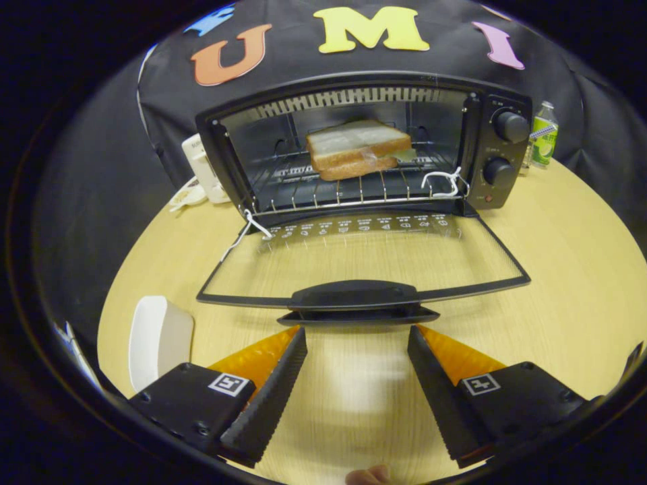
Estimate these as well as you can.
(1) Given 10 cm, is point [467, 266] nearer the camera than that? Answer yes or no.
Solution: No.
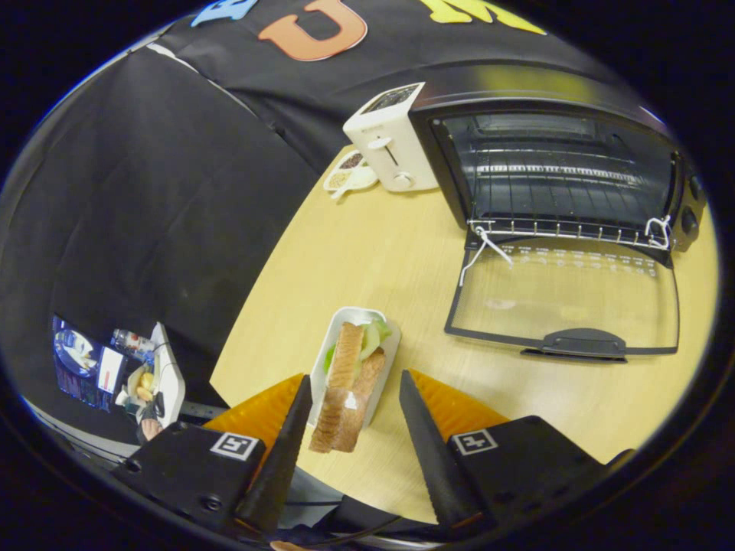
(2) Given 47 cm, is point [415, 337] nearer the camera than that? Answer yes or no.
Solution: Yes.
